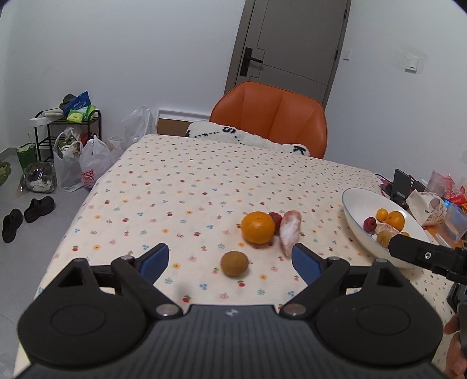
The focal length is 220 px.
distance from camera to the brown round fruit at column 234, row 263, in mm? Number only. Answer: 202
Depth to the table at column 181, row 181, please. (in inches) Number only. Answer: 13.5
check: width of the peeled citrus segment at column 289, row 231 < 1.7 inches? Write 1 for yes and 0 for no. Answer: 1
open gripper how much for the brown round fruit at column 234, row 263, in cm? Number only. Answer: 2.9
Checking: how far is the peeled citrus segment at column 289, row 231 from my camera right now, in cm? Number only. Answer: 24.1
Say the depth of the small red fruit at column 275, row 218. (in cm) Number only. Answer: 27.0
